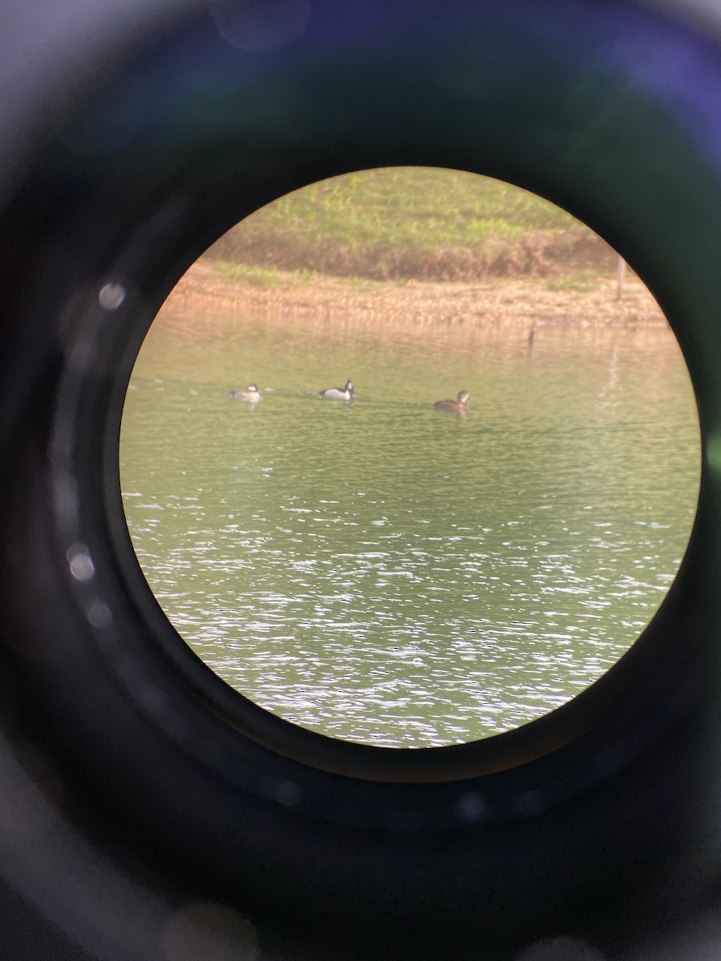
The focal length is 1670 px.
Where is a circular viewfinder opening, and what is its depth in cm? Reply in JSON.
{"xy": [408, 456], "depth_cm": 6.4}
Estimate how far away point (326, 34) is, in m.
0.038
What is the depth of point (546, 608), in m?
0.052
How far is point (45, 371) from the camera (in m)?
0.039
